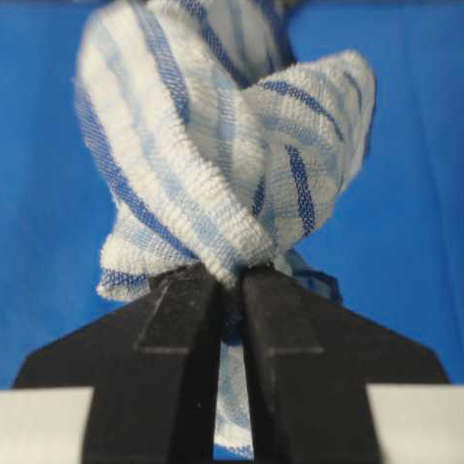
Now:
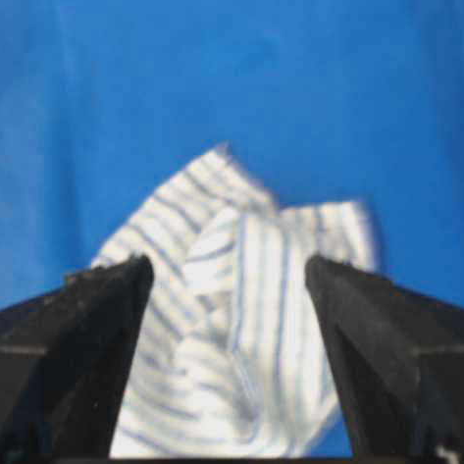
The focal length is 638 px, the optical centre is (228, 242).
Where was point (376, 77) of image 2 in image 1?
[363, 245]
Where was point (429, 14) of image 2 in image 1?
[409, 198]
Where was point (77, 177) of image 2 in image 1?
[104, 306]
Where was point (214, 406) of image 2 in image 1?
out of view
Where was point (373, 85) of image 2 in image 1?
[360, 251]
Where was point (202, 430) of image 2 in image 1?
out of view
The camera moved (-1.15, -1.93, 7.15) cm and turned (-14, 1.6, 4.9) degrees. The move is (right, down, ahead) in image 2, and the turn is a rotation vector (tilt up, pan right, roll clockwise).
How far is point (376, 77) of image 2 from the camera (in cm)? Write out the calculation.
Same point in image 1: (363, 245)
Lens distortion: small
Corrected for the turn = (363, 245) rotated by (14, -1.6, -4.9) degrees = (341, 75)
Disparity in x = 341 - 376 = -35 px
Pixels from centre = 341 - 228 = 113 px
Depth = (focal length · move right - pixels from centre · move ahead) / disparity = (638 · (-1.15) - 113 · 7.15) / (-35) = (-733.7 - 807.95) / (-35) = -1541.65 / (-35) = 44.0 cm
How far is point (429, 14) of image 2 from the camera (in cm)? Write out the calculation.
Same point in image 1: (409, 198)
Lens distortion: small
Corrected for the turn = (409, 198) rotated by (14, -1.6, -4.9) degrees = (387, 21)
Disparity in x = 387 - 429 = -42 px
Pixels from centre = 387 - 228 = 159 px
Depth = (focal length · move right - pixels from centre · move ahead) / disparity = (638 · (-1.15) - 159 · 7.15) / (-42) = (-733.7 - 1136.85) / (-42) = -1870.55 / (-42) = 44.5 cm
